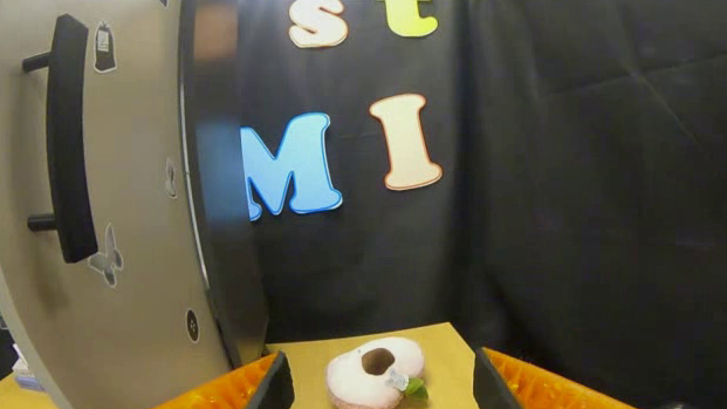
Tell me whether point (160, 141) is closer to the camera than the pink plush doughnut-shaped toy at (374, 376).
Yep.
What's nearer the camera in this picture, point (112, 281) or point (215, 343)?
point (112, 281)
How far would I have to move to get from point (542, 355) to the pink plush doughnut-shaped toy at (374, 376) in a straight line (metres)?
0.515
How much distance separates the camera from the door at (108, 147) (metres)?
0.236
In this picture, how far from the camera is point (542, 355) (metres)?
0.812
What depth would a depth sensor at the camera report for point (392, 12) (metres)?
1.048
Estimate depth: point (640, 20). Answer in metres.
0.503
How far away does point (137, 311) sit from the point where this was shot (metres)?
0.247
